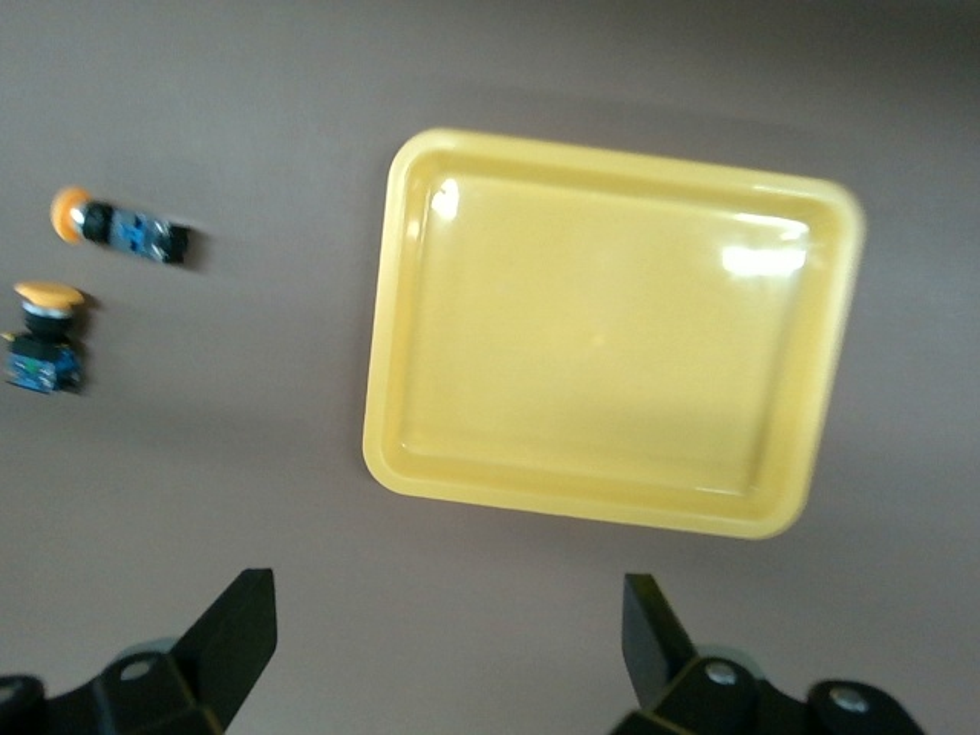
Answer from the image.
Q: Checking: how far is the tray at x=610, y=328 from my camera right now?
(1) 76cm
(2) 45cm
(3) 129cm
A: (2)
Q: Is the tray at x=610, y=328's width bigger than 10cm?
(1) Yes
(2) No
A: (1)
